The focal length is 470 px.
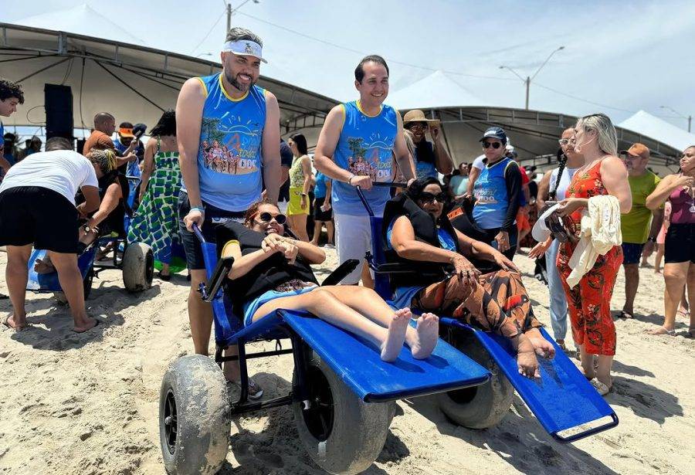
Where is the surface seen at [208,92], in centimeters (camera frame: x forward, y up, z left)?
(282, 87, 83)

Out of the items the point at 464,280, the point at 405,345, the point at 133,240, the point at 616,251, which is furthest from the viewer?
the point at 133,240

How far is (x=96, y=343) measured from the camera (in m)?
3.84

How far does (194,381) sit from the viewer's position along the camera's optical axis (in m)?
2.09

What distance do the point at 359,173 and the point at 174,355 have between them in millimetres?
2004

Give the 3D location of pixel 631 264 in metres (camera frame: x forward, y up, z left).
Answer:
(5.56, -0.32, -3.35)

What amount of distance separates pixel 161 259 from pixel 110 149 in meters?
1.43

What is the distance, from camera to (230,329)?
254 cm

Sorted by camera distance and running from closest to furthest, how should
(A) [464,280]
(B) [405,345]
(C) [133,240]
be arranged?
(B) [405,345], (A) [464,280], (C) [133,240]

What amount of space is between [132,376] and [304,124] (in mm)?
15442

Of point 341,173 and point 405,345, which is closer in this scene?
point 405,345

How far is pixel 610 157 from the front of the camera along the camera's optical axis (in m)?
3.23

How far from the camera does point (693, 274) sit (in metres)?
5.18

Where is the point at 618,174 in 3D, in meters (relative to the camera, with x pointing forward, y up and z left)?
(3.15, 0.42, -1.81)

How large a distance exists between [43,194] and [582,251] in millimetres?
4099

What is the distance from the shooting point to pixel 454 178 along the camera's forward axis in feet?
38.8

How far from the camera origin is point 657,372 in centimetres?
411

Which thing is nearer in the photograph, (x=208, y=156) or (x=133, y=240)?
(x=208, y=156)

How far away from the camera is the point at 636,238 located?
537 cm

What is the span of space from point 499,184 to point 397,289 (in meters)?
1.85

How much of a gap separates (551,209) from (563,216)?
109 mm

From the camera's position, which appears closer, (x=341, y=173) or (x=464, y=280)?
(x=464, y=280)

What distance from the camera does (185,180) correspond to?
281 cm
